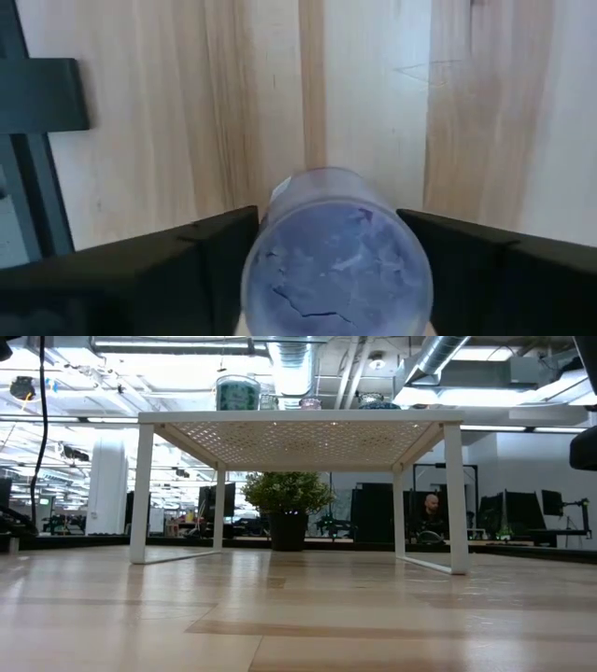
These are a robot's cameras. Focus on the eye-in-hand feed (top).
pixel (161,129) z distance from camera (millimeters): 111
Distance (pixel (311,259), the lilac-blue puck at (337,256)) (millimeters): 6
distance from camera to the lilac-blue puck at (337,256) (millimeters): 78
